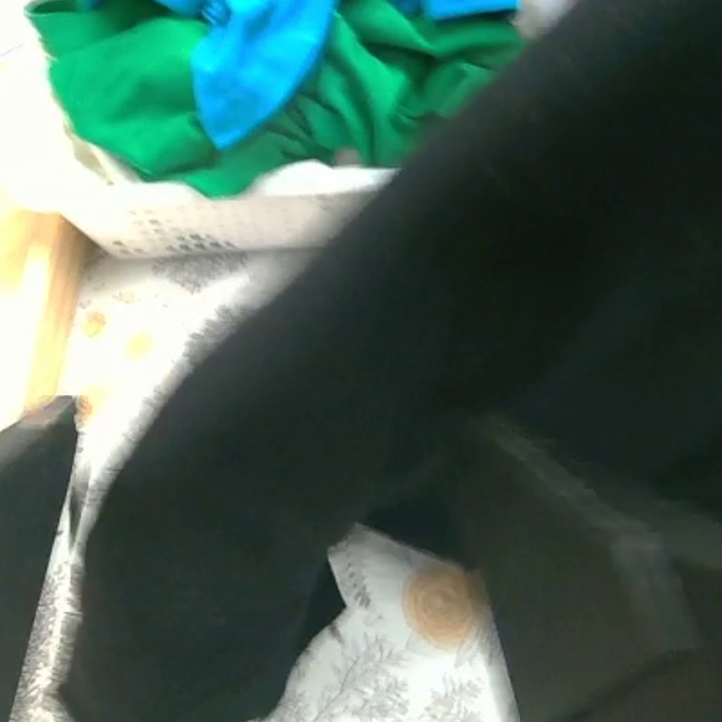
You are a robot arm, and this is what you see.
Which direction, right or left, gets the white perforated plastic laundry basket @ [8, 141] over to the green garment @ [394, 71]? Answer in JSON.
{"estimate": "right"}
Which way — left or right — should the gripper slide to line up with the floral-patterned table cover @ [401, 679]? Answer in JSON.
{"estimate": "right"}
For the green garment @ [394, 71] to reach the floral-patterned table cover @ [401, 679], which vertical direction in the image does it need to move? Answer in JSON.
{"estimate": "down"}
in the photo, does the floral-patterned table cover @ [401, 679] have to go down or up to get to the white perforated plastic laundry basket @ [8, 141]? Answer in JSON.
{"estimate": "up"}
